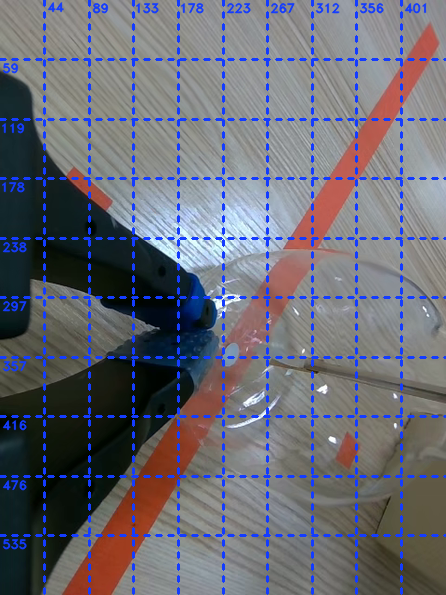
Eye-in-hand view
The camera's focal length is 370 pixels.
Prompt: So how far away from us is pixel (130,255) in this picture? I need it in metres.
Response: 0.078

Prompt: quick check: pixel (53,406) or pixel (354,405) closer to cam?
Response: pixel (53,406)

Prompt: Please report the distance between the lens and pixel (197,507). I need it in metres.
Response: 0.171

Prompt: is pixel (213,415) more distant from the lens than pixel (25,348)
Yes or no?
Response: yes

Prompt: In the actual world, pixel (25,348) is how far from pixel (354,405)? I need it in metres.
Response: 0.187

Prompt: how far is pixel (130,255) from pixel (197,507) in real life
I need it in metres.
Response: 0.142

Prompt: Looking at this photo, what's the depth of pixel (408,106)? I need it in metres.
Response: 0.275

